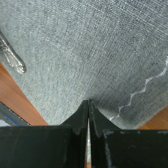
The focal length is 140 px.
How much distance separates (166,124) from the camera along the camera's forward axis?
0.394 feet

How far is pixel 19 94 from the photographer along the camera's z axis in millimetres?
250

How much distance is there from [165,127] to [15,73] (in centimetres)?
19.5

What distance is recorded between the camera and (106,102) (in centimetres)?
14.1

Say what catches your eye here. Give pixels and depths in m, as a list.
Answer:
- napkin (90, 53): 0.114 m

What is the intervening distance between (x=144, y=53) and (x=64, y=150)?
8.3 centimetres

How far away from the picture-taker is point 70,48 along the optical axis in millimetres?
122

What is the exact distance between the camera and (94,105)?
0.123 meters

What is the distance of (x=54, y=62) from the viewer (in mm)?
145

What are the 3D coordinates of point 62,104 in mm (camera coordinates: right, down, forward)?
(-30, 29, 191)

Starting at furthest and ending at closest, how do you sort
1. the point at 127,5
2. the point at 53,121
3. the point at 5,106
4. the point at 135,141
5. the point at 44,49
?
the point at 5,106 > the point at 53,121 > the point at 44,49 > the point at 127,5 > the point at 135,141

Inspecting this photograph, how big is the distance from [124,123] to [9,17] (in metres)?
0.157

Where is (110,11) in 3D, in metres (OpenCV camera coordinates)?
(0.017, -0.046, 0.086)

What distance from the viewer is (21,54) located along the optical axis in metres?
0.168

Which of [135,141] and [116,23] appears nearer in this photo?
[135,141]

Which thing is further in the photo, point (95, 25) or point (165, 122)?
point (165, 122)

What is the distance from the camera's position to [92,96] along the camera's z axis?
0.483 feet

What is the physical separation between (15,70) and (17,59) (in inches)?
1.01
